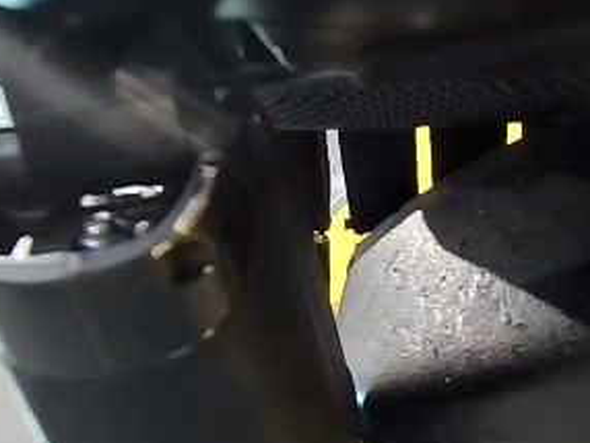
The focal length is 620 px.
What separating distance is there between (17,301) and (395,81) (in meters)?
0.040

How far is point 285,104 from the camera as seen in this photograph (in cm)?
6.4

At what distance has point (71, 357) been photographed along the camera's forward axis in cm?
6.2

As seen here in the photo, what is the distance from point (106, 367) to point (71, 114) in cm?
2.4

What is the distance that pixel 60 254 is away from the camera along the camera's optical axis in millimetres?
60

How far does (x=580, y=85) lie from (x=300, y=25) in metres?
0.027

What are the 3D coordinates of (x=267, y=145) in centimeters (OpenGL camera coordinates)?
(-0.3, 0.7, -6.4)

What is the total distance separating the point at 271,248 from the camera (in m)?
0.066

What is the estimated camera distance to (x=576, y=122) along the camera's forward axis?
0.072 metres

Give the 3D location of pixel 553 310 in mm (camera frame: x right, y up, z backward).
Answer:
(29, -10, -66)

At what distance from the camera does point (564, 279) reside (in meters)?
0.067

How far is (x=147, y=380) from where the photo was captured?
62 mm

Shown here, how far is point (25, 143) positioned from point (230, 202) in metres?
0.020

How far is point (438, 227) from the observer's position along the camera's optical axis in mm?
88

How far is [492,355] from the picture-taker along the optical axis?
0.227 feet

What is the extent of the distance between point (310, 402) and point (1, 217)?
3.7 centimetres

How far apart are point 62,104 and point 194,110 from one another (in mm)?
12

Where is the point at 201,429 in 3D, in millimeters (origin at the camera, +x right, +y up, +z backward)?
(-10, -22, -66)
